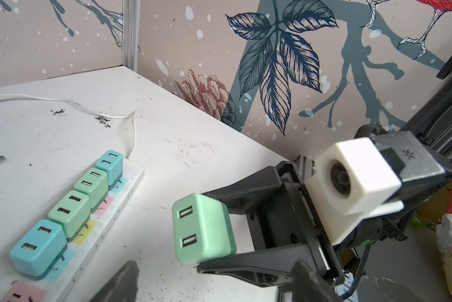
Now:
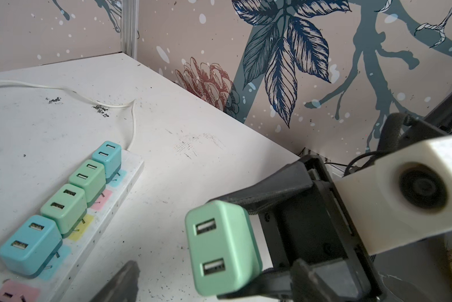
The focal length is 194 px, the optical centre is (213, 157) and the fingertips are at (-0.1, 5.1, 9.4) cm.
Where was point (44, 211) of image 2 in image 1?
[51, 216]
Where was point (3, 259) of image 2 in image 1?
[13, 260]
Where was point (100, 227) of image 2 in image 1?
[102, 232]
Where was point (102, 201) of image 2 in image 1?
[105, 207]
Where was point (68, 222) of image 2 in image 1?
[73, 227]
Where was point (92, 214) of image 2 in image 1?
[95, 219]
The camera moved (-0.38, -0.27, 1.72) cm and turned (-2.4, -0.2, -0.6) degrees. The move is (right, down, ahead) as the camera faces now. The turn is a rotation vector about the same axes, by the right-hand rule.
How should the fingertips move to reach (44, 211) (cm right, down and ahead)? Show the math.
Match in image 1: (51, 216)
Lens distortion: small
Corrected for the turn = (51, 216) rotated by (2.4, 0.2, 0.6) degrees = (53, 205)
Shift in x = 53 - 44 = 9 px, too small to triangulate
Estimated depth ≈ 20.4 cm
Right of the camera ≈ -17.9 cm
Down from the camera ≈ 5.3 cm
From the fingertips = (right, down, depth) - fingertips = (-17.9, 5.3, 20.4) - (-0.1, 5.1, 9.4) = (-17.8, 0.2, 11.0) cm
Between the fingers? no
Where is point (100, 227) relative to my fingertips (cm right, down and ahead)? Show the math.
Match in image 1: (102, 232)
Lens distortion: small
Corrected for the turn = (102, 232) rotated by (2.4, 0.2, 0.6) degrees = (104, 222)
Shift in y = 222 - 227 = -5 px, too small to triangulate
Estimated depth ≈ 25.8 cm
Right of the camera ≈ -15.2 cm
Down from the camera ≈ 8.7 cm
From the fingertips = (right, down, depth) - fingertips = (-15.2, 8.7, 25.8) - (-0.1, 5.1, 9.4) = (-15.1, 3.6, 16.4) cm
Between the fingers? no
